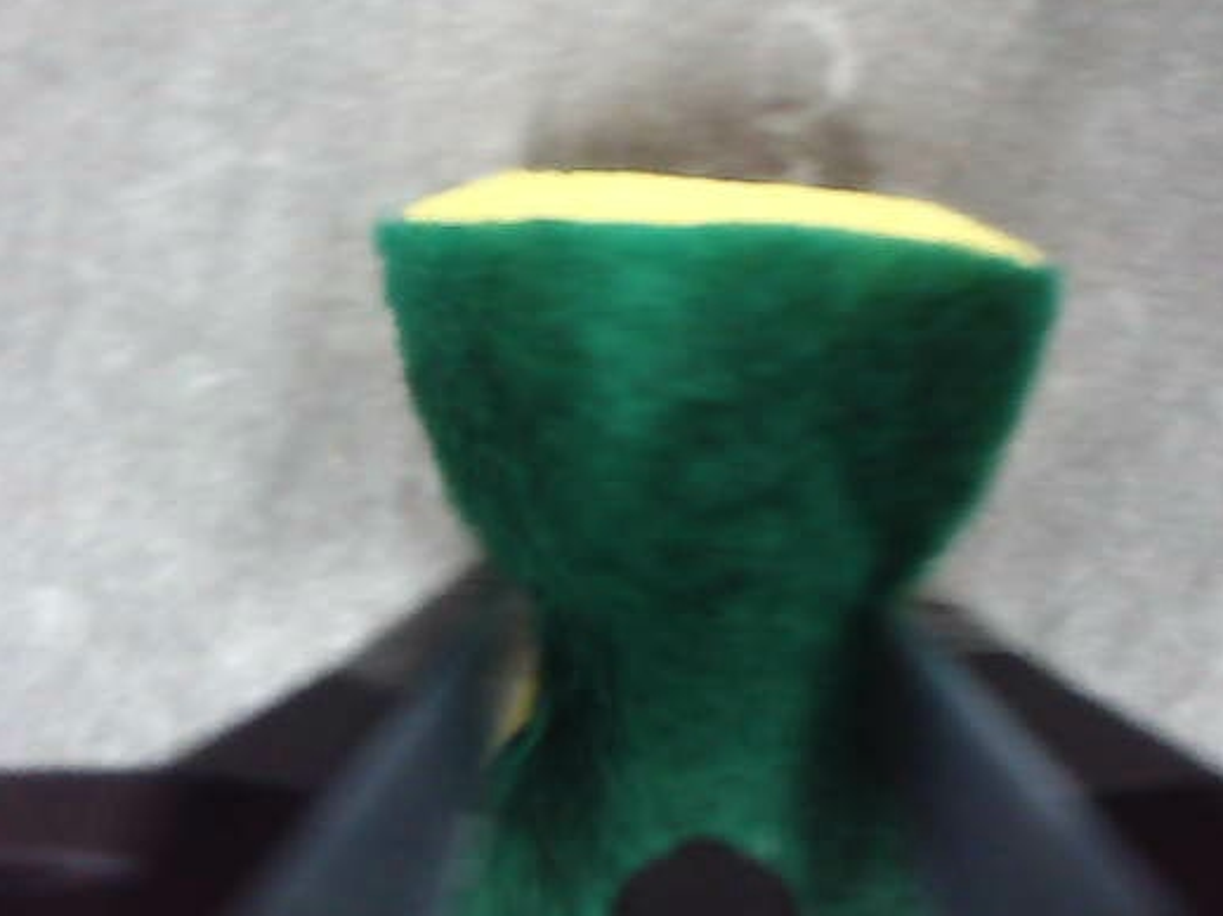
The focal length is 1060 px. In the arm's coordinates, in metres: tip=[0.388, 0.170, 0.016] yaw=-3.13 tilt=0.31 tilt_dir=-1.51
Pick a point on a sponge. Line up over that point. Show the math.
Sponge: pixel (718, 404)
Spot straight below the gripper: (686, 570)
Gap right in the picture ≈ 0.003 m
Gap up in the picture ≈ 0.024 m
Picture right, in the arm's axes = (cos(yaw), sin(yaw)) = (cos(-3.13), sin(-3.13)) = (-1.000, -0.012)
Picture up, in the arm's axes = (-sin(yaw), cos(yaw)) = (0.012, -1.000)
Move = gap right * picture right + gap up * picture up = 0.003 * (-1.000, -0.012) + 0.024 * (0.012, -1.000) = (-0.003, -0.024) m
Target = tip + move = (0.388, 0.170) + (-0.003, -0.024) = (0.385, 0.146) m
Distance to move = sqrt((-0.003)^2 + (-0.024)^2) = 0.024 m
Lined up before moving (within 0.02 m)? 0.024 >= 0.02, so no
